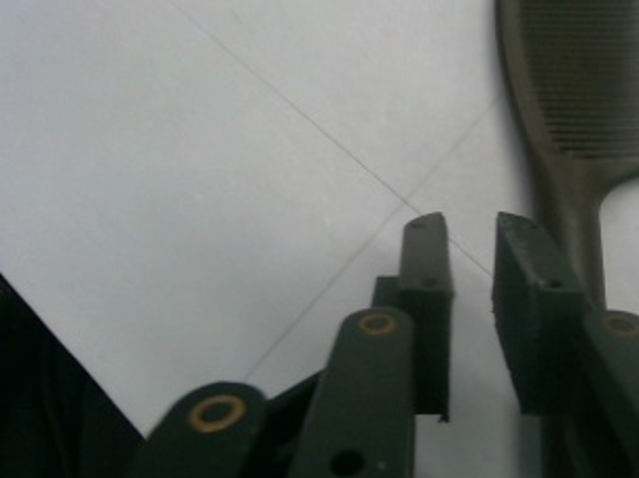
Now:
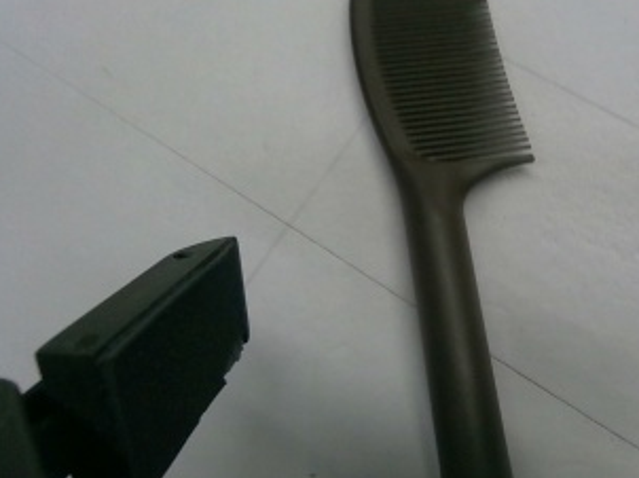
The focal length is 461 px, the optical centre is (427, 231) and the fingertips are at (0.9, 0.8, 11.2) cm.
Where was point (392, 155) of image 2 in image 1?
[528, 143]
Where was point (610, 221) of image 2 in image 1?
out of view
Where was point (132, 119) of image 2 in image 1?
[256, 68]
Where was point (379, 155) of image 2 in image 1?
[511, 141]
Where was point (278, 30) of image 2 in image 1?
out of view
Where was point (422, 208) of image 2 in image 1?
[555, 205]
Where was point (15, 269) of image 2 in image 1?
[135, 206]
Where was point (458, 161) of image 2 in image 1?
[598, 160]
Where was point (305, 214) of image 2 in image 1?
[423, 192]
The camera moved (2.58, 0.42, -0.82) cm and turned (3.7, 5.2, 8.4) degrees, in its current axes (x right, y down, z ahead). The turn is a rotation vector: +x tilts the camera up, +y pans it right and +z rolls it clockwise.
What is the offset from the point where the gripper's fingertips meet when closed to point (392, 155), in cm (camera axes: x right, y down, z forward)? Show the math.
In image 1: (528, 143)
Lens distortion: small
Corrected for the turn = (528, 143) rotated by (-3.7, -5.2, -8.4) degrees = (473, 164)
Disparity in x = 473 − 392 = 81 px
Pixels from centre = 473 − 427 = 46 px
Depth = (focal length × move right − pixels from centre × move ahead) / disparity = (461 × 2.58 − 46 × (-0.82)) / 81 = (1189.38 − (-37.72)) / 81 = 1227.1 / 81 = 15.1 cm
Right of the camera = (x − centre x) × depth / focal length = (392 − 427) × 15.1 / 461 = -1.1 cm
Down from the camera = (y − centre y) × depth / focal length = (155 − 231) × 15.1 / 461 = -2.5 cm
From the fingertips = (right, down, depth) − fingertips = (-1.1, -2.5, 15.1) − (0.9, 0.8, 11.2) = (-2.0, -3.3, 3.9) cm
Would the fingertips close on that exact spot? no
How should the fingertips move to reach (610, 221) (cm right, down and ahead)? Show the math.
In image 1: out of view, so can't triangulate
Depth by eye ≈ 15.2 cm
Right of the camera = (x − centre x) × depth / focal length = (610 − 427) × 15.2 / 461 = 6.0 cm
Down from the camera = (y − centre y) × depth / focal length = (221 − 231) × 15.2 / 461 = -0.3 cm
From the fingertips = (right, down, depth) − fingertips = (6.0, -0.3, 15.2) − (0.9, 0.8, 11.2) = (5.1, -1.1, 4.0) cm
Would the fingertips close on that exact spot? no
